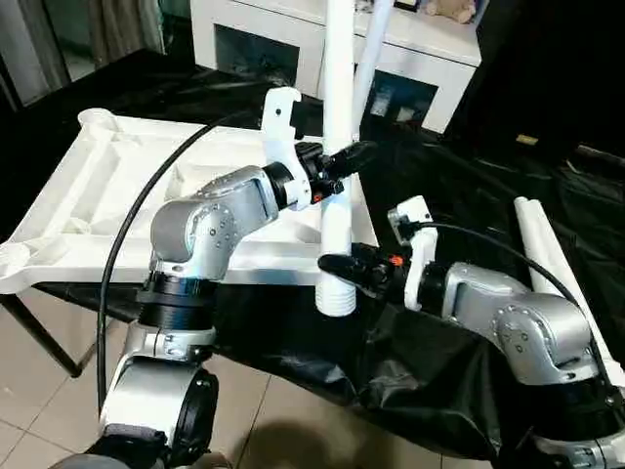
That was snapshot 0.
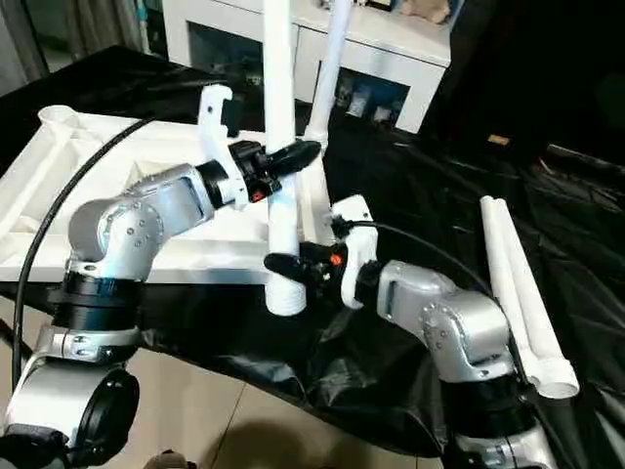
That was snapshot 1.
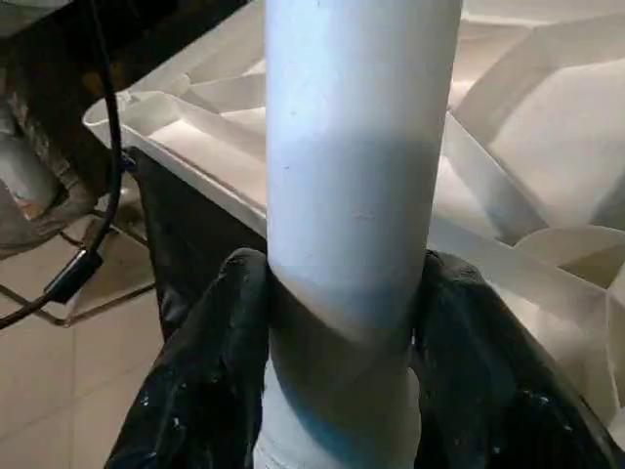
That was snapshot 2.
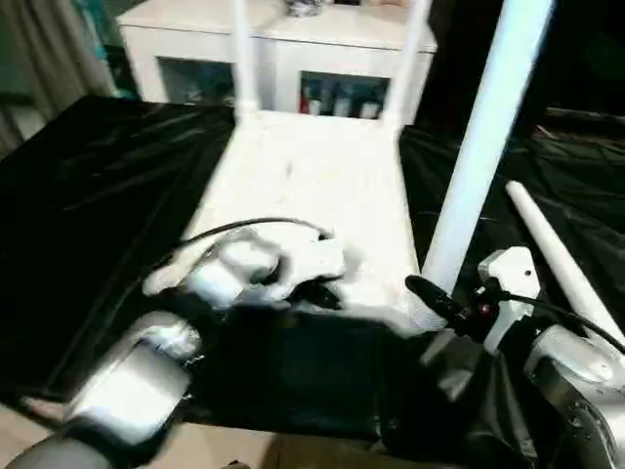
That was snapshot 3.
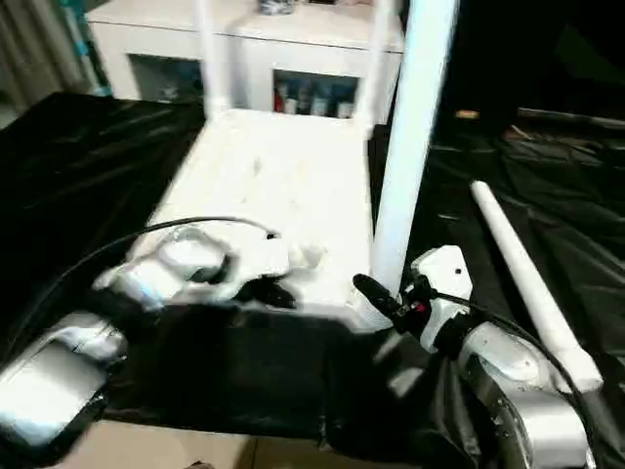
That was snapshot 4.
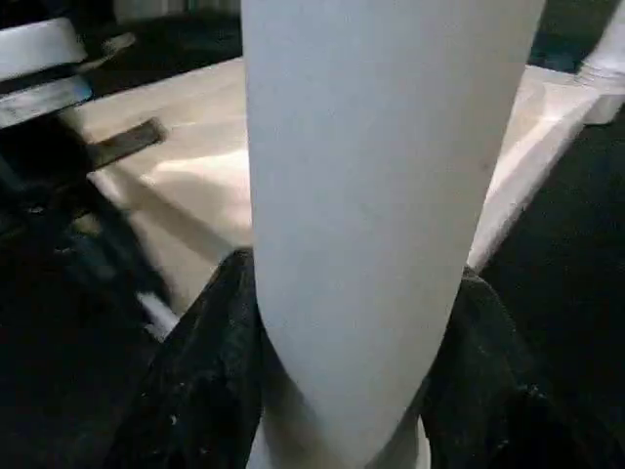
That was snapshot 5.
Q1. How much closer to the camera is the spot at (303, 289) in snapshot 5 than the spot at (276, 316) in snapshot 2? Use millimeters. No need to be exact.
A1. 34mm

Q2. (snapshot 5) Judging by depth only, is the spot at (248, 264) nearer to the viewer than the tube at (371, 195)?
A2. no

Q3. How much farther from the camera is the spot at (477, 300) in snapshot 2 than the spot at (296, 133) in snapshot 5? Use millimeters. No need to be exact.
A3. 28mm

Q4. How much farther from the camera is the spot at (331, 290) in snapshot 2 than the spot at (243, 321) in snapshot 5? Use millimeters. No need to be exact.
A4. 20mm

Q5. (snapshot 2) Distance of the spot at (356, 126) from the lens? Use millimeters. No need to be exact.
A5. about 72mm

